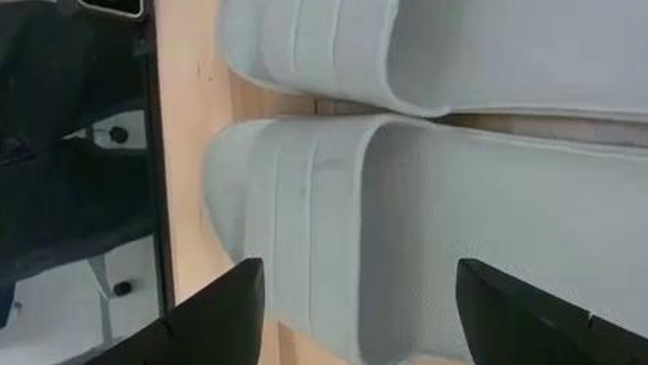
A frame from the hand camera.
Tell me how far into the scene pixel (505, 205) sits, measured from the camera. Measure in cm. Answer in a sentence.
I'd say 17.4 centimeters.
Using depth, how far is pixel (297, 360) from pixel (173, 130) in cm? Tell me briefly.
Around 16.9 centimeters.
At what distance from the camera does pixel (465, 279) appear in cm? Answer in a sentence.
I'd say 10.1 centimeters.
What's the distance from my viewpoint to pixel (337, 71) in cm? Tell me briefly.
About 16.6 centimeters.
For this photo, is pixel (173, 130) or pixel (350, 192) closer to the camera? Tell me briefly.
Pixel (350, 192).
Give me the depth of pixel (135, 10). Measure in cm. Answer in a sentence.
The camera is 30.4 centimeters from pixel (135, 10).
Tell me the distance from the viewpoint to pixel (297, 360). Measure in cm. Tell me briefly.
Around 25.8 centimeters.
